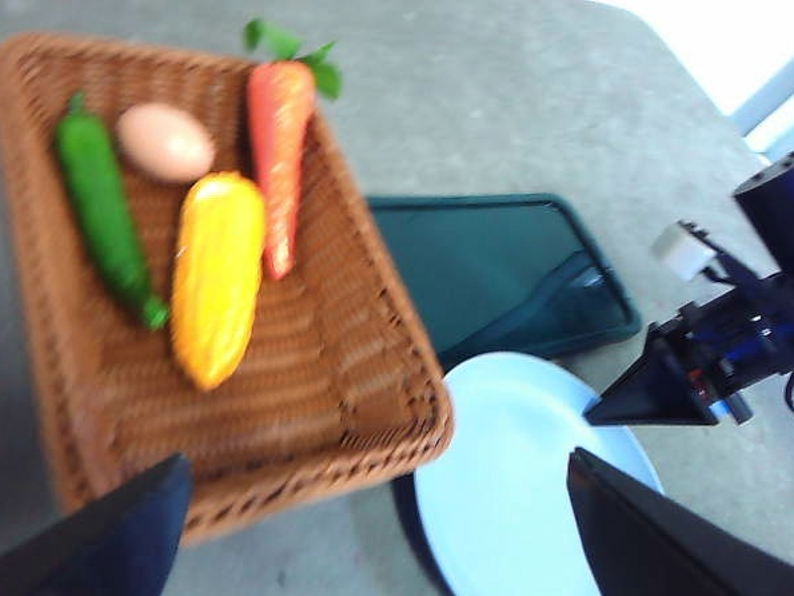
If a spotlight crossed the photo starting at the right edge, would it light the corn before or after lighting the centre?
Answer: after
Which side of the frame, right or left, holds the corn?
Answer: left
